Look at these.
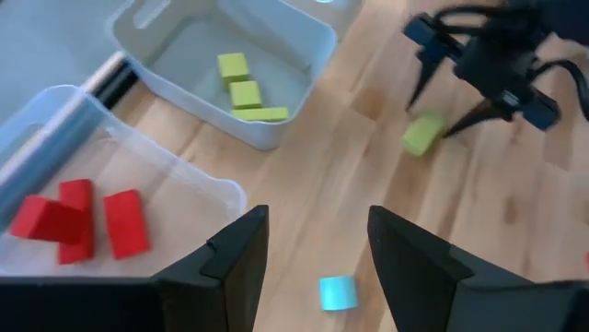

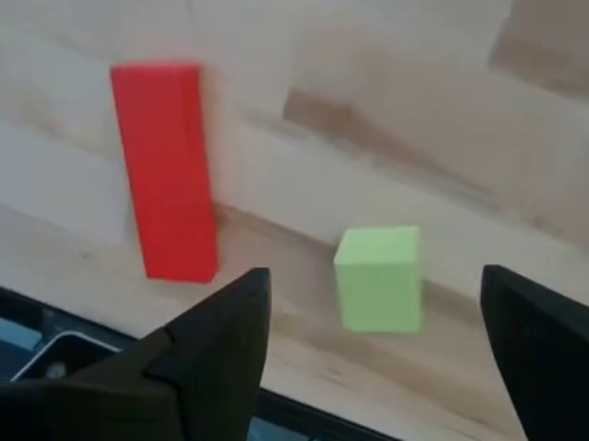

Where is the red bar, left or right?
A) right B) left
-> B)
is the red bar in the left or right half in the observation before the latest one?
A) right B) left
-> B)
